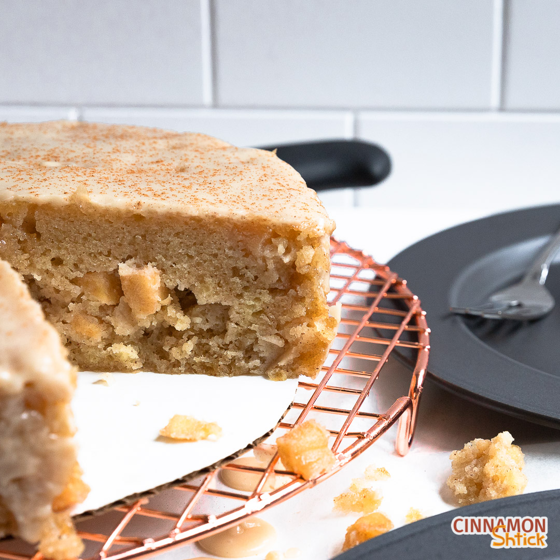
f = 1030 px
To grasp the cake crumb at 487,470, the gripper must open about 3.1 cm.
In camera coordinates, the cake crumb at 487,470 has a depth of 39.0 cm.
